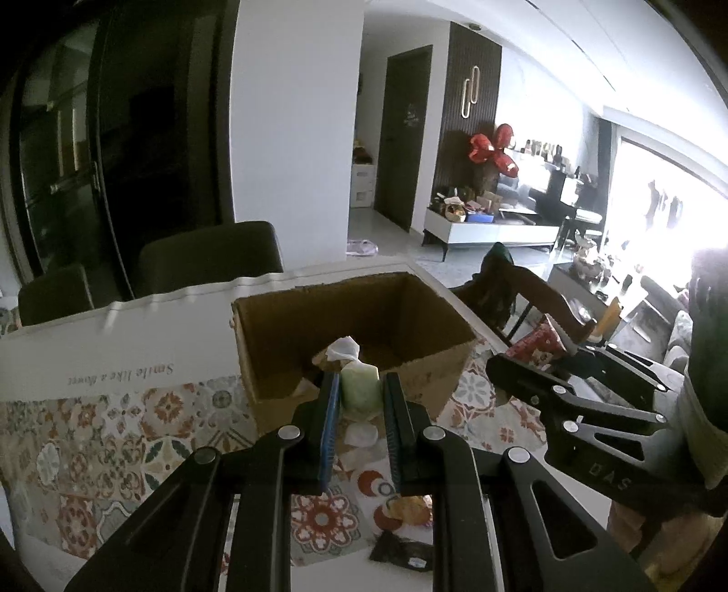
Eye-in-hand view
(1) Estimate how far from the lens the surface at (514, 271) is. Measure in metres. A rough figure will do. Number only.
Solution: 0.64
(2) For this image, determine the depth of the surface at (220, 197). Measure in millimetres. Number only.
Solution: 1117
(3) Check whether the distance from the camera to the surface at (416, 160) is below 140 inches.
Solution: Yes
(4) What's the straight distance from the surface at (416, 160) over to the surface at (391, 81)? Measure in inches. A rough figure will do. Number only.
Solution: 47
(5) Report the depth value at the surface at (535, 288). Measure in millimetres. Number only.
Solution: 590
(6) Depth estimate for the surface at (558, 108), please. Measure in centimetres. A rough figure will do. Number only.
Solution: 213
